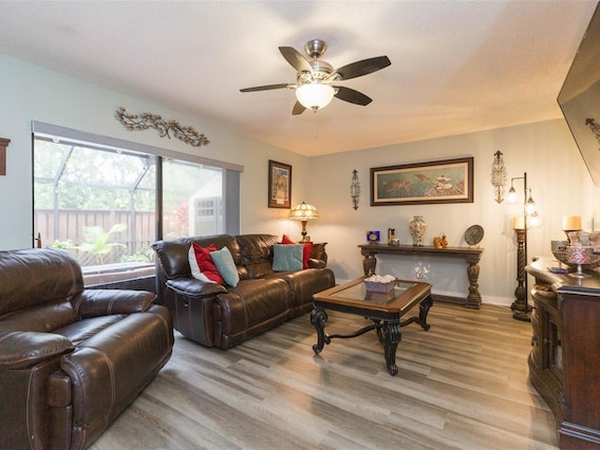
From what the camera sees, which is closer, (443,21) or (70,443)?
(70,443)

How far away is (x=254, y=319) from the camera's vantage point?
288 centimetres

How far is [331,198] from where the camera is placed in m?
5.73

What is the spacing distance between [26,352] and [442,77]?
3485mm

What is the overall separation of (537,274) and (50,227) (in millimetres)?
4158

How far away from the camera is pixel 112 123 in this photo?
2.97 metres

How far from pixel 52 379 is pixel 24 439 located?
280 millimetres

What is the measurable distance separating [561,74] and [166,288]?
4143 millimetres

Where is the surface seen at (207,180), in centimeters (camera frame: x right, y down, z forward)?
(-136, -66, 432)

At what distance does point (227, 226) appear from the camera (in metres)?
4.46

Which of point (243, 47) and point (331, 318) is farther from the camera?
point (331, 318)

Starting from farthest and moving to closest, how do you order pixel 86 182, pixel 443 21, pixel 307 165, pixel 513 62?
1. pixel 307 165
2. pixel 86 182
3. pixel 513 62
4. pixel 443 21

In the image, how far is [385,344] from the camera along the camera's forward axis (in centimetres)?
241

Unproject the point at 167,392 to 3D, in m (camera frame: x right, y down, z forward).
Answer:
(-0.91, 1.14, 2.00)

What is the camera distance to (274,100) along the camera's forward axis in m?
3.24

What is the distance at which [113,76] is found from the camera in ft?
8.72

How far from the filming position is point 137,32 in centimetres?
203

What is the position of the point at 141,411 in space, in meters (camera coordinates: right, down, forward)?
(-0.98, 1.14, 1.79)

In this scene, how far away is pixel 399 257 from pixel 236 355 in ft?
10.9

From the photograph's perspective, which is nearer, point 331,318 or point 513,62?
point 513,62

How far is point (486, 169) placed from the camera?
438 centimetres

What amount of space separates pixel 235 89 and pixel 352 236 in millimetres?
3375

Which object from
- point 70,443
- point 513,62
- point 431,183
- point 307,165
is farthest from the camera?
point 307,165
